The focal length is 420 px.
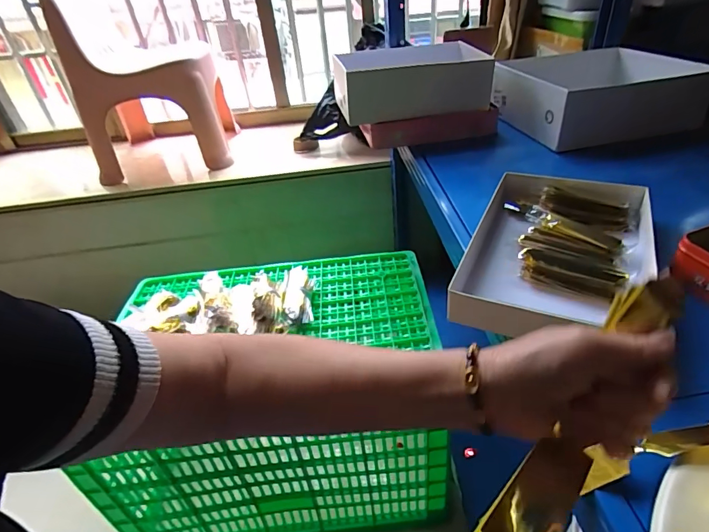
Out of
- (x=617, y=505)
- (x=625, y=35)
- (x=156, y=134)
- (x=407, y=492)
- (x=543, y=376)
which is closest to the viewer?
(x=543, y=376)

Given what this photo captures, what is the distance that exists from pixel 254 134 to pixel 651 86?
1.292m

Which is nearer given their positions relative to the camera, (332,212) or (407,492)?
(407,492)

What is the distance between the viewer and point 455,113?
919 mm

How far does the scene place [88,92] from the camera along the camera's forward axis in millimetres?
1261

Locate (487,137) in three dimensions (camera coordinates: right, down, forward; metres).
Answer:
(0.304, -0.294, 0.942)

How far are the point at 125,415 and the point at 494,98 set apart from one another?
1.013 meters

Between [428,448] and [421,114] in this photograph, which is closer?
[428,448]

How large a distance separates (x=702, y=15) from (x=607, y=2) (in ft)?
1.021

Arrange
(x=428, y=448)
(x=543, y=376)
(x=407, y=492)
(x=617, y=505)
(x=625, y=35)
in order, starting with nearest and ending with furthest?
(x=543, y=376), (x=617, y=505), (x=428, y=448), (x=407, y=492), (x=625, y=35)

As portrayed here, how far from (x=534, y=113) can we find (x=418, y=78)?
263mm

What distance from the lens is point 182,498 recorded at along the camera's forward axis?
2.616ft

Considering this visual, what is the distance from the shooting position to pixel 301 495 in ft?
2.707

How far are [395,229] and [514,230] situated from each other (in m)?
0.820

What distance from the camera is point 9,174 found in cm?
166.4

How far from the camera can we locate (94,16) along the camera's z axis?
1.310m

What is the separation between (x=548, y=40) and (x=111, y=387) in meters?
1.474

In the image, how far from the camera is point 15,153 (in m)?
1.647

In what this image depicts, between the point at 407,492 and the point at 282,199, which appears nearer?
the point at 407,492

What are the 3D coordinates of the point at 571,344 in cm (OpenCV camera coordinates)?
(12.6, 4.6, 23.6)

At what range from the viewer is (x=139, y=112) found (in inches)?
62.00

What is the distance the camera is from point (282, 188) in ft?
4.319

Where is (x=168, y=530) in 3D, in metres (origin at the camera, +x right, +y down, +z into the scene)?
(-0.364, 0.520, 0.857)
